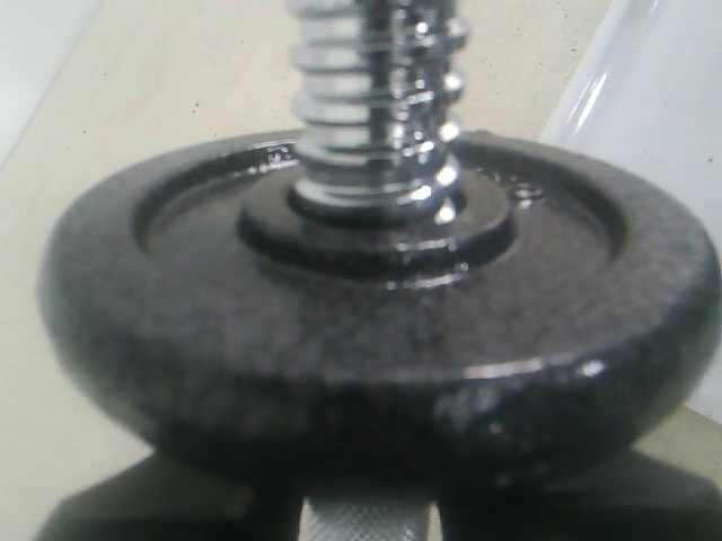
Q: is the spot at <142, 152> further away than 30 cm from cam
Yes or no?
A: Yes.
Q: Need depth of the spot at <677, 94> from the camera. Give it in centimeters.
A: It's roughly 24 cm from the lens.
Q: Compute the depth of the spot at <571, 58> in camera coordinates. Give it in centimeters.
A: The spot at <571, 58> sits about 27 cm away.
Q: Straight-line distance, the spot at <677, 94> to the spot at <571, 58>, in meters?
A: roughly 0.05 m
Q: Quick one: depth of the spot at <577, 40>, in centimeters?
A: Close to 27 cm.
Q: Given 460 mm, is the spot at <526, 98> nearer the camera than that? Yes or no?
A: Yes.
